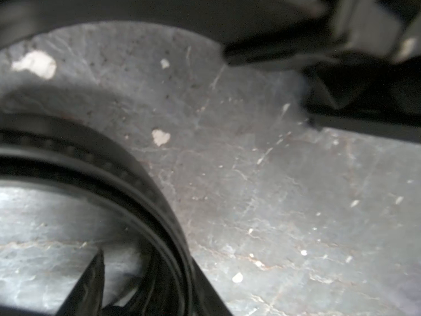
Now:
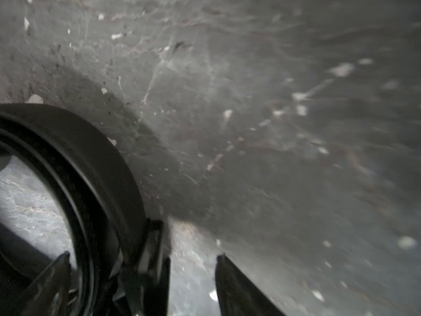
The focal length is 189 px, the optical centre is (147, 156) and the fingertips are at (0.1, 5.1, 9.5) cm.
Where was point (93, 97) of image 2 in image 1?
[148, 70]
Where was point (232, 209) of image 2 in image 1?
[268, 199]
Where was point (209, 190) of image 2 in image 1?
[254, 184]
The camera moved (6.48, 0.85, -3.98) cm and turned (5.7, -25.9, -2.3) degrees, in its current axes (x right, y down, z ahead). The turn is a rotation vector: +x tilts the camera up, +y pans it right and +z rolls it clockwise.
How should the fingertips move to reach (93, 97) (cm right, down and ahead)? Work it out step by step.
In image 1: (148, 70)
Lens distortion: small
Without the rotation = (148, 70) rotated by (-5.7, 25.9, 2.3) degrees = (242, 86)
Parallax in x = 242 - 93 = 149 px
Pixels from centre = 242 - 147 = 95 px
Depth = (focal length × move right - pixels from centre × move ahead) / parallax = (189 × 6.48 - 95 × (-3.98)) / 149 = (1224.72 - (-378.1)) / 149 = 1602.82 / 149 = 10.8 cm
Right of the camera ≈ -3.0 cm
Down from the camera ≈ -3.1 cm
Offset = (right, down, depth) - fingertips = (-3.0, -3.1, 10.8) - (0.1, 5.1, 9.5) = (-3.1, -8.2, 1.3) cm
Would the fingertips close on that exact spot? no
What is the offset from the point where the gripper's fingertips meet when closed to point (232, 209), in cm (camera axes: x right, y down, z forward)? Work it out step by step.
In image 1: (268, 199)
Lens distortion: small
Without the rotation = (268, 199) rotated by (-5.7, 25.9, 2.3) degrees = (463, 265)
Parallax in x = 463 - 232 = 231 px
Pixels from centre = 463 - 147 = 316 px
Depth = (focal length × move right - pixels from centre × move ahead) / parallax = (189 × 6.48 - 316 × (-3.98)) / 231 = (1224.72 - (-1257.68)) / 231 = 2482.4 / 231 = 10.7 cm
Right of the camera ≈ 4.9 cm
Down from the camera ≈ 2.8 cm
Offset = (right, down, depth) - fingertips = (4.9, 2.8, 10.7) - (0.1, 5.1, 9.5) = (4.8, -2.3, 1.2) cm
Would the fingertips close on that exact spot? no
